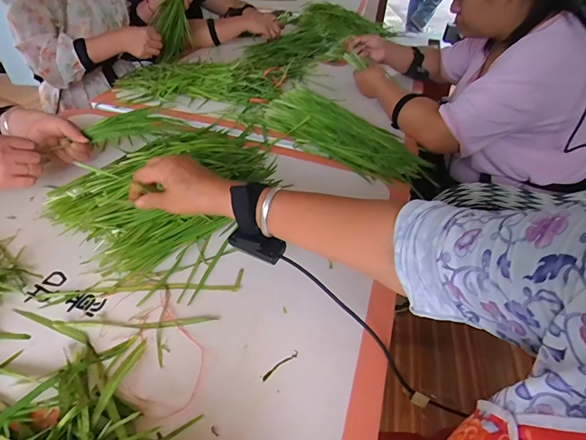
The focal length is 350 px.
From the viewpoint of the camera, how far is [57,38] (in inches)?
35.97

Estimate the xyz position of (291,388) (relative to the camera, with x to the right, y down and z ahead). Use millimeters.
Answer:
(-1, 185, 390)

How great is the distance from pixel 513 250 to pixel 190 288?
0.375 meters

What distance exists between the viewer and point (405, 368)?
3.933 ft

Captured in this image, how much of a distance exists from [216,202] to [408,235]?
0.213 meters

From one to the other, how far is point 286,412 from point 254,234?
0.196 meters

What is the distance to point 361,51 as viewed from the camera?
1076 millimetres

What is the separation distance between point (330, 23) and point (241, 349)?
1.421 m

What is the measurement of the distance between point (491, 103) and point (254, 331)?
2.325 ft

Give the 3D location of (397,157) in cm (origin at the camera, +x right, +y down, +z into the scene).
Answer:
(22.4, -13.3, 75.7)

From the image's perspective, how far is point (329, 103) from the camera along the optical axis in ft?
2.593

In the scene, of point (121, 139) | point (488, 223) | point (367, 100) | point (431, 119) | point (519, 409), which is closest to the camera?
point (519, 409)

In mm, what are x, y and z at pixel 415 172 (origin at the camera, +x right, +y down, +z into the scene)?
(260, -101, 751)

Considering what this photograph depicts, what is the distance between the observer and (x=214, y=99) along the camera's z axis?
910 mm

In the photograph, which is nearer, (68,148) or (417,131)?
(68,148)

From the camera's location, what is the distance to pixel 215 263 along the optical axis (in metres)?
0.499

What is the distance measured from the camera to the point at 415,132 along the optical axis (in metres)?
0.838

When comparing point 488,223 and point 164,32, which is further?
point 164,32

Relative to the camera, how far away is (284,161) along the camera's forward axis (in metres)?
0.710

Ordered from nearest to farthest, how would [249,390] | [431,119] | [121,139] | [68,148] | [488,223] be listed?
[488,223]
[249,390]
[68,148]
[121,139]
[431,119]

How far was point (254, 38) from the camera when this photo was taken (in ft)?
4.403

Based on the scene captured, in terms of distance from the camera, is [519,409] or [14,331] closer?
[519,409]

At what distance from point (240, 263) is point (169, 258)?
102 millimetres
